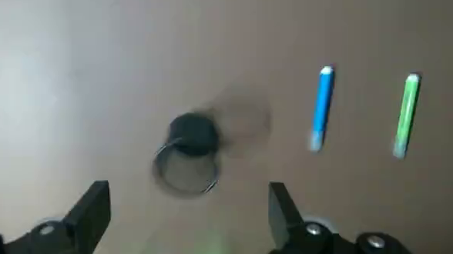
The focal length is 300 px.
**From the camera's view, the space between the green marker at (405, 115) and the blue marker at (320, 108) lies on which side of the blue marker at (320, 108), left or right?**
Right.

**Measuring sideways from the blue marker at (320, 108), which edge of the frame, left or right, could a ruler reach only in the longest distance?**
Left.

